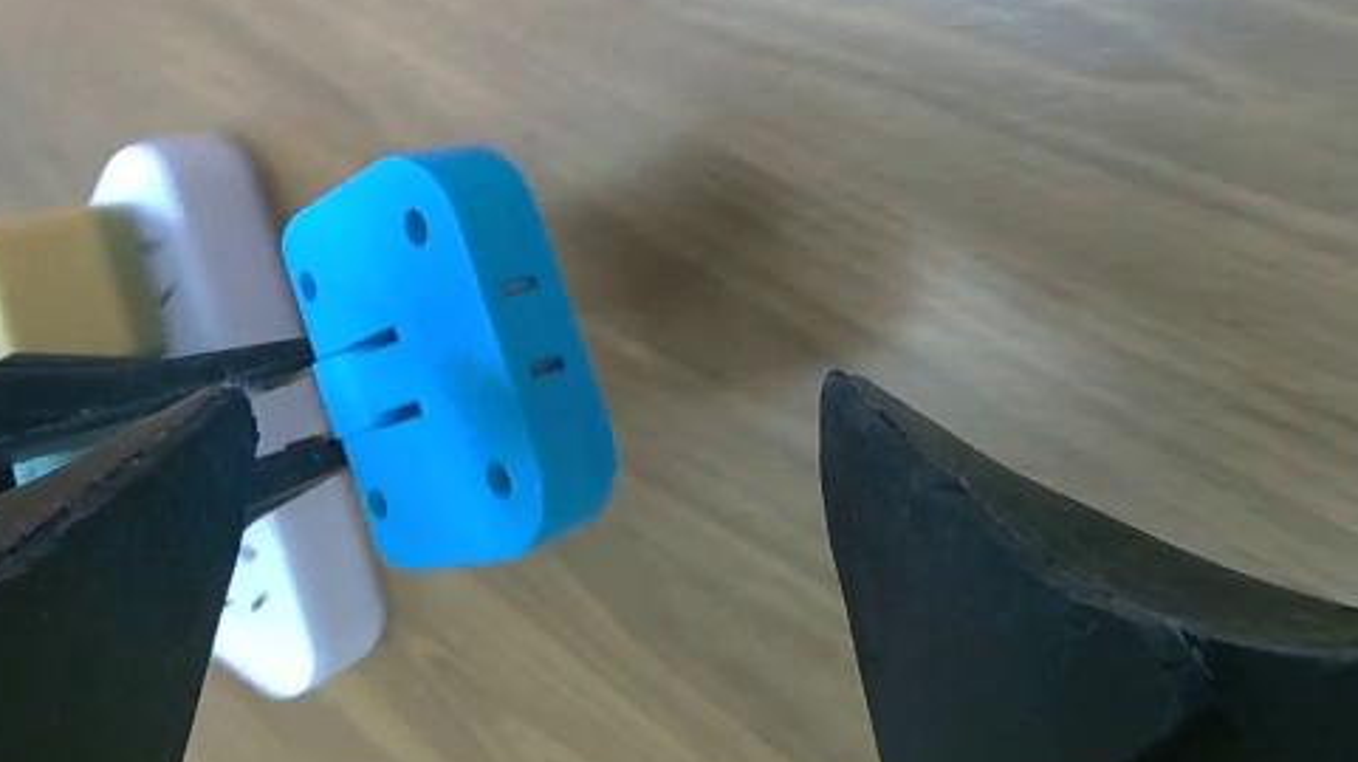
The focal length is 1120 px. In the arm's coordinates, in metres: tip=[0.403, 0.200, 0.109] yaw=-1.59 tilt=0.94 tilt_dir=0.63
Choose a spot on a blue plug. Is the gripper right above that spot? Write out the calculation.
Blue plug: pixel (458, 385)
Going straight down, the gripper lands at: (816, 304)
Offset right in the image ≈ -0.024 m
Offset up in the image ≈ -0.003 m
Image right, in the arm's axes = (cos(yaw), sin(yaw)) = (cos(-1.59), sin(-1.59)) = (-0.019, -1.000)
Image up, in the arm's axes = (-sin(yaw), cos(yaw)) = (1.000, -0.019)
Move = offset right × image right + offset up × image up = -0.024 × (-0.019, -1.000) + (-0.003) × (1.000, -0.019) = (-0.003, 0.024) m
New position = tip + move = (0.403, 0.200) + (-0.003, 0.024) = (0.400, 0.224) m
Distance to move = √((-0.003)² + 0.024²) = 0.024 m
Lined up (within 0.02 m)? 0.024 ≥ 0.02, so no
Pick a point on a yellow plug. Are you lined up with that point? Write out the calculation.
Yellow plug: pixel (32, 280)
Going straight down, the gripper lands at: (816, 304)
Offset right in the image ≈ -0.165 m
Offset up in the image ≈ -0.003 m
Image right, in the arm's axes = (cos(yaw), sin(yaw)) = (cos(-1.59), sin(-1.59)) = (-0.019, -1.000)
Image up, in the arm's axes = (-sin(yaw), cos(yaw)) = (1.000, -0.019)
Move = offset right × image right + offset up × image up = -0.165 × (-0.019, -1.000) + (-0.003) × (1.000, -0.019) = (0.000, 0.165) m
New position = tip + move = (0.403, 0.200) + (0.000, 0.165) = (0.403, 0.365) m
Distance to move = √(0.000² + 0.165²) = 0.165 m
Lined up (within 0.02 m)? 0.165 ≥ 0.02, so no
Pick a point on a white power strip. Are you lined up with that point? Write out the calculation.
White power strip: pixel (306, 596)
Going straight down, the gripper lands at: (816, 304)
Offset right in the image ≈ -0.129 m
Offset up in the image ≈ -0.089 m
Image right, in the arm's axes = (cos(yaw), sin(yaw)) = (cos(-1.59), sin(-1.59)) = (-0.019, -1.000)
Image up, in the arm's axes = (-sin(yaw), cos(yaw)) = (1.000, -0.019)
Move = offset right × image right + offset up × image up = -0.129 × (-0.019, -1.000) + (-0.089) × (1.000, -0.019) = (-0.087, 0.131) m
New position = tip + move = (0.403, 0.200) + (-0.087, 0.131) = (0.316, 0.331) m
Distance to move = √((-0.087)² + 0.131²) = 0.157 m
Lined up (within 0.02 m)? 0.157 ≥ 0.02, so no
